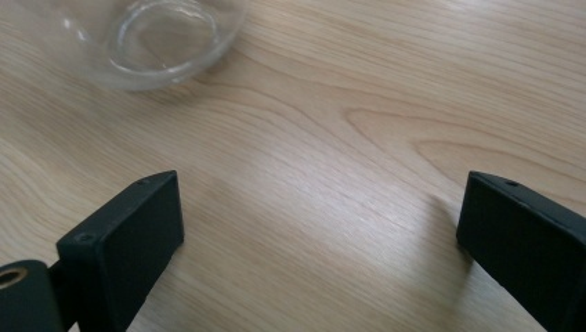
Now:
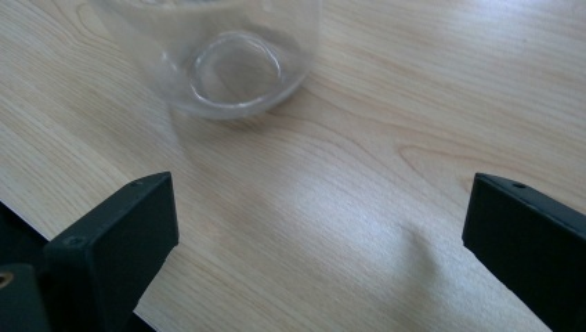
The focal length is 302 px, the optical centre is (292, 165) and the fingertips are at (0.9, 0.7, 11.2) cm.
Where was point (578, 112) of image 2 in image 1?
[538, 64]
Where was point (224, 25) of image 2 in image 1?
out of view
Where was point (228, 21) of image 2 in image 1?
out of view
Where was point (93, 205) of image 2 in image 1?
out of view
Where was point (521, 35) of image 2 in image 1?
out of view
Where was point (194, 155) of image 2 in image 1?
[116, 134]
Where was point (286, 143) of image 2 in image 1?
[220, 114]
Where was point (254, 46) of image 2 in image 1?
[186, 13]
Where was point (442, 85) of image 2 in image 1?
[394, 41]
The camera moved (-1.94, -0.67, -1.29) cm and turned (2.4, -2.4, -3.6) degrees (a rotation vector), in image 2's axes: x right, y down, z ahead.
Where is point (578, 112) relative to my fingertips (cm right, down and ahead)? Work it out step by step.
In image 1: (538, 64)
Lens distortion: small
Without the rotation = (538, 64) rotated by (-2.4, 2.4, 3.6) degrees = (562, 91)
Disparity in y = 91 - 112 = -21 px
Pixels from centre = 91 - 165 = -74 px
Depth = (focal length * move down - pixels from centre * move ahead) / disparity = (302 * (-0.67) - (-74) * (-1.29)) / (-21) = (-202.34 - 95.46) / (-21) = -297.8 / (-21) = 14.2 cm
Right of the camera ≈ 13.6 cm
Down from the camera ≈ -2.5 cm
Offset = (right, down, depth) - fingertips = (13.6, -2.5, 14.2) - (0.9, 0.7, 11.2) = (12.7, -3.2, 3.0) cm
Would closing now pinch that exact spot? no
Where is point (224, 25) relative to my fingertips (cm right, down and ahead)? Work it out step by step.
In image 1: out of view, so can't triangulate
Depth by eye ≈ 15.5 cm
Right of the camera = (x - centre x) * depth / focal length = (224 - 292) * 15.5 / 302 = -3.5 cm
Down from the camera = (y - centre y) * depth / focal length = (25 - 165) * 15.5 / 302 = -7.2 cm
Offset = (right, down, depth) - fingertips = (-3.5, -7.2, 15.5) - (0.9, 0.7, 11.2) = (-4.4, -7.9, 4.3) cm
Would closing now pinch that exact spot? no
